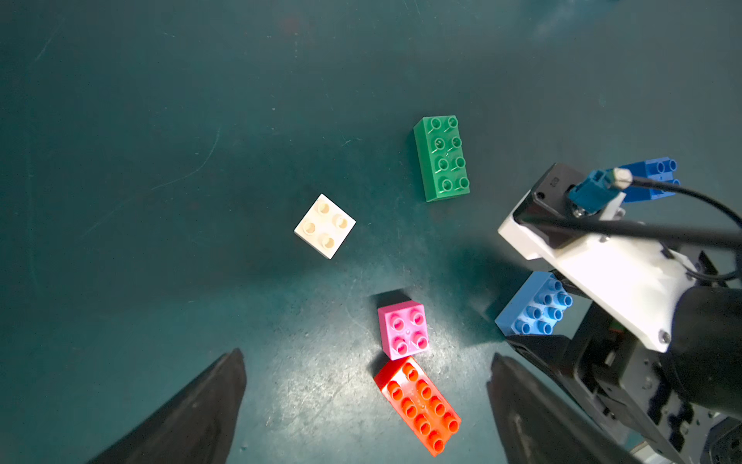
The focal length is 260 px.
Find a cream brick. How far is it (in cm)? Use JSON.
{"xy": [325, 226], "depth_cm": 18.4}
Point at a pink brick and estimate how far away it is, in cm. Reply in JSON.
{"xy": [403, 329], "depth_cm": 18.9}
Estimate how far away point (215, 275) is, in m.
0.177
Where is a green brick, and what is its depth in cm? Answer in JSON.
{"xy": [442, 159], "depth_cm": 20.7}
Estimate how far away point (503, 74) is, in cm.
25.7
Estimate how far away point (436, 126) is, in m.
0.213
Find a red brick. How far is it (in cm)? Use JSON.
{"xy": [417, 405], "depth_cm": 18.8}
